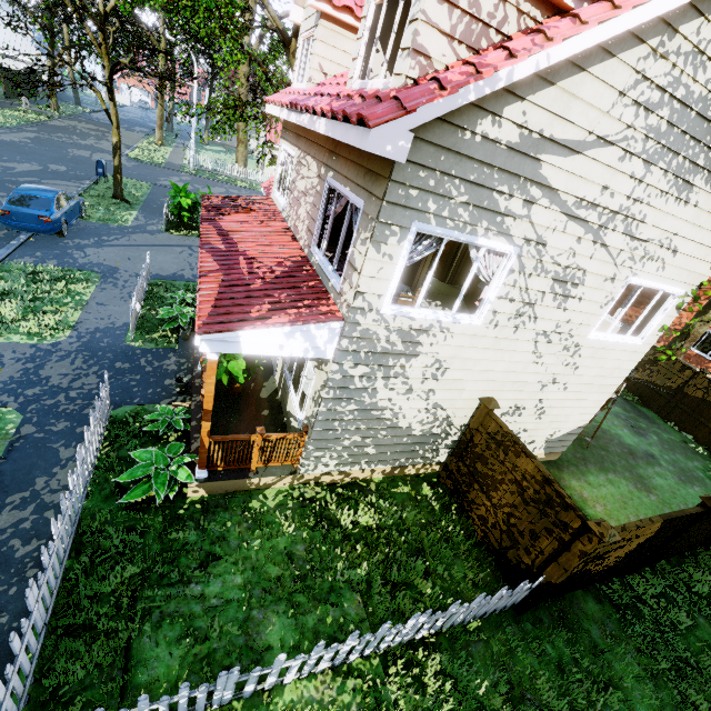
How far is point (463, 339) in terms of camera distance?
6359 mm

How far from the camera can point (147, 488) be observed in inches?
237

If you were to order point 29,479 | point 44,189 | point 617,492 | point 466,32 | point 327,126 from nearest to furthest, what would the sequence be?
1. point 466,32
2. point 327,126
3. point 29,479
4. point 617,492
5. point 44,189

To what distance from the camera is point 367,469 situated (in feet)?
25.4

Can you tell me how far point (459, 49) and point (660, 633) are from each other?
10423 mm

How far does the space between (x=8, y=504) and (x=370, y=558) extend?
5922 mm

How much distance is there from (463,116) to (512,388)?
544cm

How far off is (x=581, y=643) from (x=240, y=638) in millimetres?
5809

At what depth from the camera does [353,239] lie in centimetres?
518

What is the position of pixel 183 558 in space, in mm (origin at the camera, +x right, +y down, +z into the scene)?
(-2706, 3197, 5605)

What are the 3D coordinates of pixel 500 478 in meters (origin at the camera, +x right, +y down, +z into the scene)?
(2.85, 2.41, 6.98)

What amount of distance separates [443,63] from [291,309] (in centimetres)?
363

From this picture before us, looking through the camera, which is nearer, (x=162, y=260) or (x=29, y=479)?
(x=29, y=479)

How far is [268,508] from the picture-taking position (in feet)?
21.9

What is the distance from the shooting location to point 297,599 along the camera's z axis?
555cm

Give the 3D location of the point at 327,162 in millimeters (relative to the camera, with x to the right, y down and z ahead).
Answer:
(-516, -3509, 6473)

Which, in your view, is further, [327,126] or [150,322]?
[150,322]

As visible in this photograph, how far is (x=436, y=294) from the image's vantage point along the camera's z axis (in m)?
9.39

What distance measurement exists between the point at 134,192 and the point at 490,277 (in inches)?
907

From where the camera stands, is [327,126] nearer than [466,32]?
No

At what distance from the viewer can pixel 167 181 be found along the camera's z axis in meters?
26.0

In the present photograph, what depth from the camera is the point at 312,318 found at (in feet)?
17.3

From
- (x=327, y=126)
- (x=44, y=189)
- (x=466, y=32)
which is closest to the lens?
(x=466, y=32)
